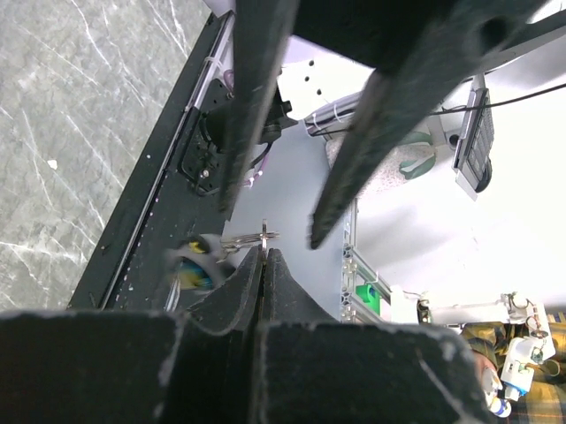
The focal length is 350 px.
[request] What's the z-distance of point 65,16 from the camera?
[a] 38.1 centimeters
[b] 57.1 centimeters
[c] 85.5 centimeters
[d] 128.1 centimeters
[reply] [a]
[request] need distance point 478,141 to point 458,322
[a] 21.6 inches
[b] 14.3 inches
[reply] [a]
